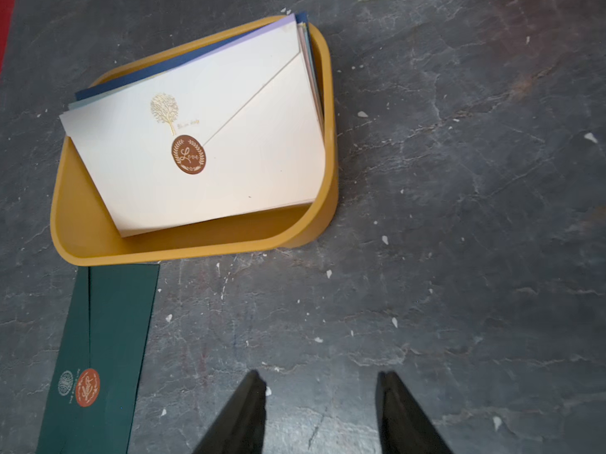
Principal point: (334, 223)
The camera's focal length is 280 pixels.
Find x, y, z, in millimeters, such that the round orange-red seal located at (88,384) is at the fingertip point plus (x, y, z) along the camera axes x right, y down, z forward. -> -223, 91, 167
